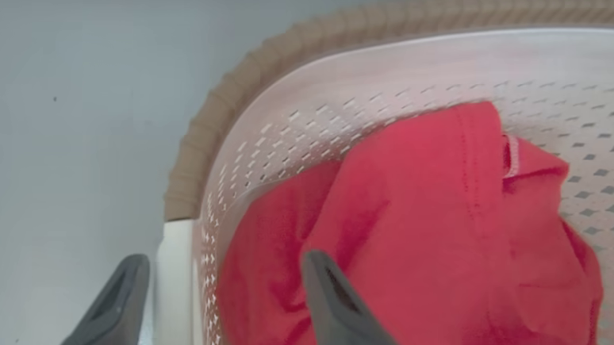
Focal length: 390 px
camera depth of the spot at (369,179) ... 14.6 cm
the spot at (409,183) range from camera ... 14.8 cm
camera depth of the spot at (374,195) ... 14.6 cm
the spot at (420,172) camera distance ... 15.0 cm
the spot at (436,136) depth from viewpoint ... 15.3 cm
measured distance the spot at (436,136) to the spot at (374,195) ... 3.2 cm
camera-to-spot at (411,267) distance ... 14.2 cm
